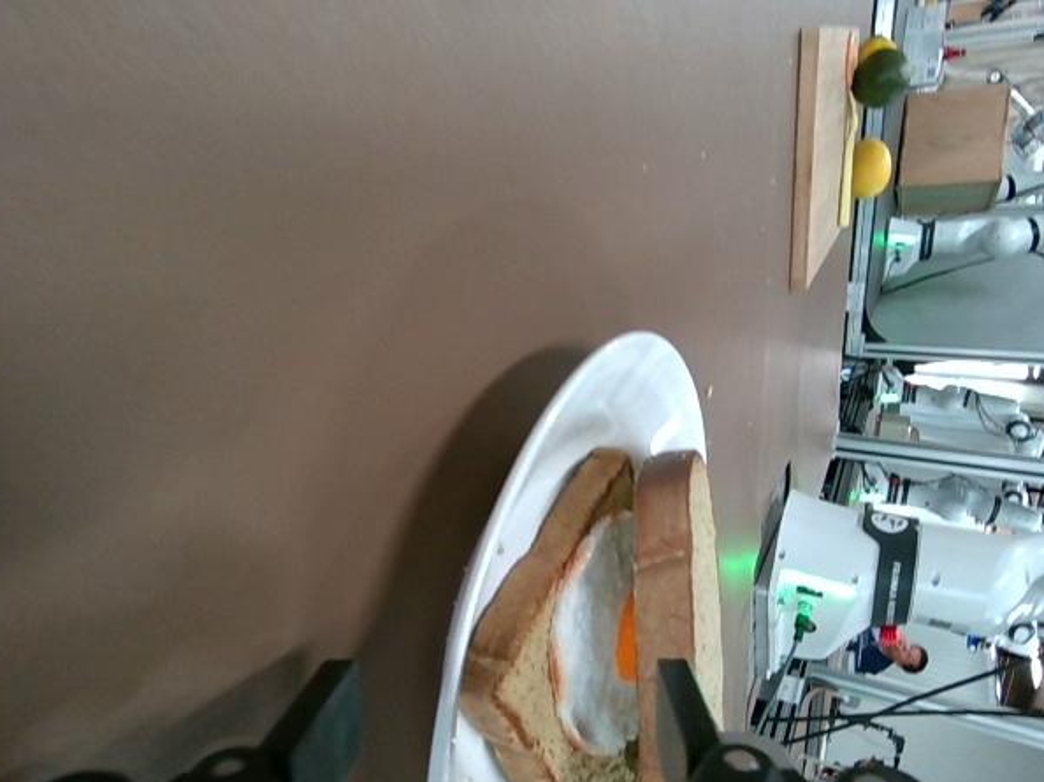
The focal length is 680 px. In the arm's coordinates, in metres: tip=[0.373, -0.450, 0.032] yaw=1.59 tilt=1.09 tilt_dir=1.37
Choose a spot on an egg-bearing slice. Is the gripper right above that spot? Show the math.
Egg-bearing slice: at (591, 679)
Going straight down, the gripper lands at: (382, 644)
Offset right in the picture: about 0.068 m
Offset up in the picture: about -0.045 m
Picture right, in the arm's axes = (cos(yaw), sin(yaw)) = (cos(1.59), sin(1.59)) = (-0.019, 1.000)
Picture up, in the arm's axes = (-sin(yaw), cos(yaw)) = (-1.000, -0.019)
Move = offset right * picture right + offset up * picture up = 0.068 * (-0.019, 1.000) + (-0.045) * (-1.000, -0.019) = (0.044, 0.069) m
Target = tip + move = (0.373, -0.450) + (0.044, 0.069) = (0.417, -0.381) m
Distance to move = sqrt(0.044^2 + 0.069^2) = 0.082 m
Lined up (within 0.02 m)? 0.082 >= 0.02, so no
